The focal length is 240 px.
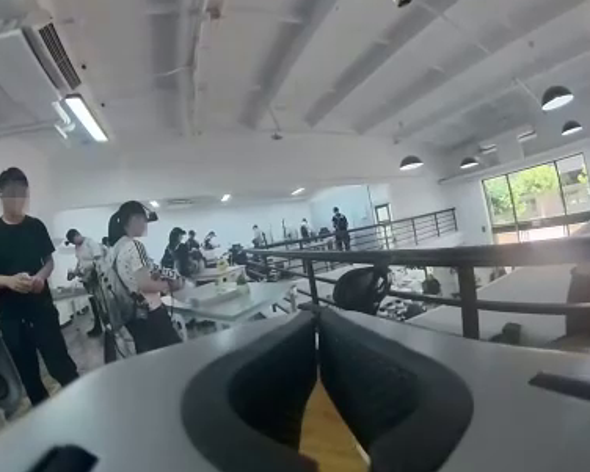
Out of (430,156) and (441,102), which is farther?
(430,156)

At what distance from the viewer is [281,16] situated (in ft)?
6.200

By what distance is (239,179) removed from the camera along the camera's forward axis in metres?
4.416

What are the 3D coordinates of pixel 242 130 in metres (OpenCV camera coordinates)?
(-1.057, -2.028, 4.295)

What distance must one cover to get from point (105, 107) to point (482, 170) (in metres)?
7.818

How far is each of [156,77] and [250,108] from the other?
178.7 centimetres

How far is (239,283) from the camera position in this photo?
2.018 m

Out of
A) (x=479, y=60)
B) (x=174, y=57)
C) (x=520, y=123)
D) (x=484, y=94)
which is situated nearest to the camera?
(x=174, y=57)

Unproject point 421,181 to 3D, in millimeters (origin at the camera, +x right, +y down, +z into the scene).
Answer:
(3338, -1387, 5623)

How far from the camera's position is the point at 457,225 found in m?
5.504

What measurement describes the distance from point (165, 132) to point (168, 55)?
1982mm

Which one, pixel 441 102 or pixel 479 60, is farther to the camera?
pixel 441 102

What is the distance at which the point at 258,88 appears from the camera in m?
3.244

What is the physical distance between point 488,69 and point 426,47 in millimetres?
1559

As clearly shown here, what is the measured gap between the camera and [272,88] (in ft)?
10.490

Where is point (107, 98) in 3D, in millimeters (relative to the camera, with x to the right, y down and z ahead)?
(-2606, -1755, 2440)

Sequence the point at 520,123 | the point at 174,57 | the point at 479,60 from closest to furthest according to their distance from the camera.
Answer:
the point at 174,57
the point at 479,60
the point at 520,123

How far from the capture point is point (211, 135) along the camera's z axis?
4.120m

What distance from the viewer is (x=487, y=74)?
2913mm

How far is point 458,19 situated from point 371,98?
2169 mm

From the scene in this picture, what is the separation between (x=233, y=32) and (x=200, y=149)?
7.985 feet

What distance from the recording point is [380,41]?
2.493 metres

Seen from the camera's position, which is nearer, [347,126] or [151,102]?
[151,102]
